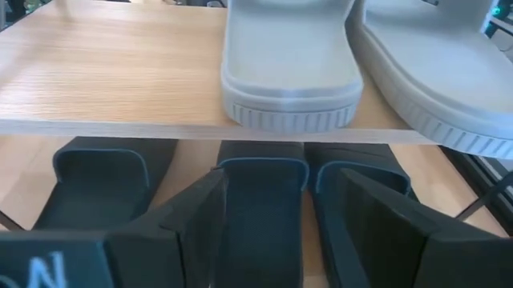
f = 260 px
<question>Quick one: lateral offset from the jaws to the black slide seen at x=259, y=263 (cm)?</question>
<answer>left: 0.9 centimetres</answer>
<question>quick one: wrist camera frame, up or down for the fingers to point at the black slide seen at x=259, y=263</question>
<answer>down</answer>
<question>Quick check: fingertips to the black slide seen at x=259, y=263, along the approach axis, how far (cm)?</question>
<answer>7.2 centimetres</answer>
